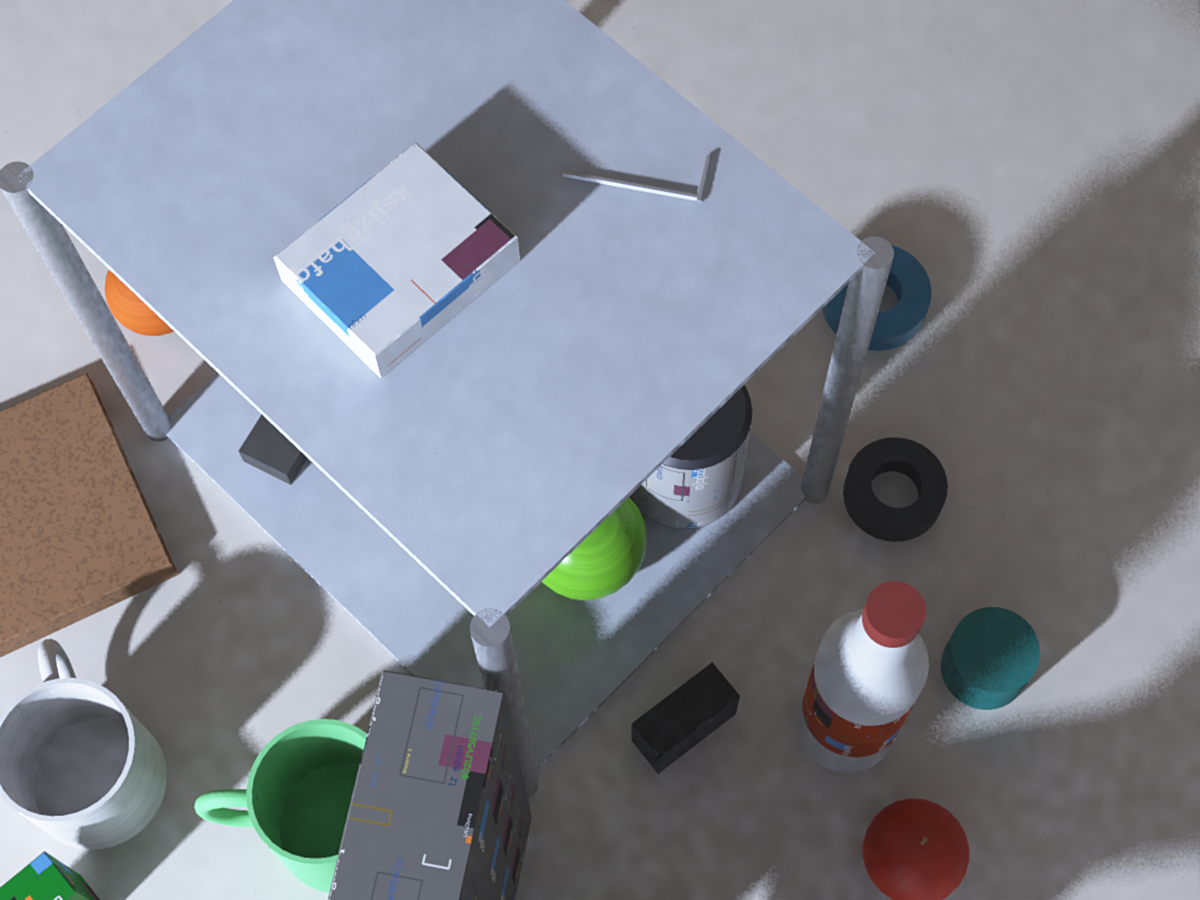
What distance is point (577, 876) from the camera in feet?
3.75

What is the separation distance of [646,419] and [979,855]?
0.41 m

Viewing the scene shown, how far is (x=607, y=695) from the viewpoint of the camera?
1.18 meters

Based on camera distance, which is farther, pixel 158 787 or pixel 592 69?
pixel 158 787

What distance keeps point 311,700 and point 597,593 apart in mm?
189

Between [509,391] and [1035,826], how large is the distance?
1.513 ft

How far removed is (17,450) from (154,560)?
0.391 ft

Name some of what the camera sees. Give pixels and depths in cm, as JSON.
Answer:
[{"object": "mug", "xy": [78, 759], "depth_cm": 116.9}]

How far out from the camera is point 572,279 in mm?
932

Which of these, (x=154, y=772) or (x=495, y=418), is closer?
(x=495, y=418)

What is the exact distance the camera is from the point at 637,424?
0.90m

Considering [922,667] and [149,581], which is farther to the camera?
[149,581]

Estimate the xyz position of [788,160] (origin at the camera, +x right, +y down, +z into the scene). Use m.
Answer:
(0.129, -0.198, 1.325)

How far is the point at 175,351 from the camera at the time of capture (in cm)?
127.6

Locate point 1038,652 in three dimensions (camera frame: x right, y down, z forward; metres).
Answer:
(0.261, 0.120, 1.150)

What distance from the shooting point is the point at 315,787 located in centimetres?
116.1

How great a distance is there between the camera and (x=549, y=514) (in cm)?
88.7

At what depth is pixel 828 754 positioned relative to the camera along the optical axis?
1139mm
